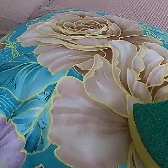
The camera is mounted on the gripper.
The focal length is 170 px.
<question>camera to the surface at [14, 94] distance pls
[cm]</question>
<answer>roughly 19.8 cm</answer>
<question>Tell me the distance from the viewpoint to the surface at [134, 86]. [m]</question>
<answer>roughly 0.198 m</answer>
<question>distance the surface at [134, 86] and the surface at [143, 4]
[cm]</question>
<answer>roughly 37.4 cm</answer>
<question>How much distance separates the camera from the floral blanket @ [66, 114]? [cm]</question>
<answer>roughly 17.3 cm</answer>
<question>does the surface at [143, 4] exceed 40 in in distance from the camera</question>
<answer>no</answer>
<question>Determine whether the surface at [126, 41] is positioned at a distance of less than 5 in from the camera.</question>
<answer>no</answer>
